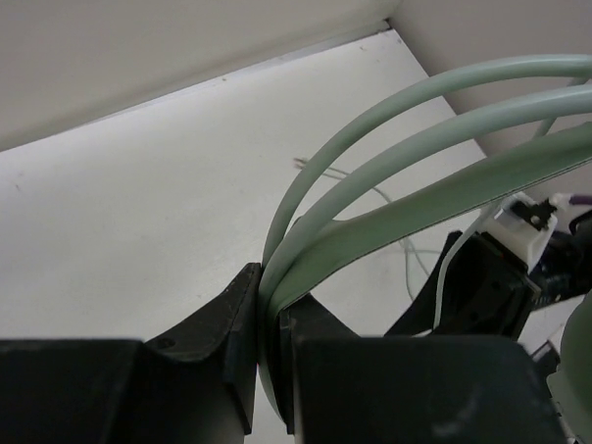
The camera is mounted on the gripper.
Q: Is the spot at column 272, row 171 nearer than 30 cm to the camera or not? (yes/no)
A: No
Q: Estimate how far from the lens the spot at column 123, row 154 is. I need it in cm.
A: ~60.8 cm
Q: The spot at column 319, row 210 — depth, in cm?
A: ~10.4 cm
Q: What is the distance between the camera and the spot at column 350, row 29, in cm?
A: ~82.3 cm
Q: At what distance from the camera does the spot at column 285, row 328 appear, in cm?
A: ~8.3 cm
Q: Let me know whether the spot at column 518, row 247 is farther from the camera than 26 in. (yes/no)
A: No
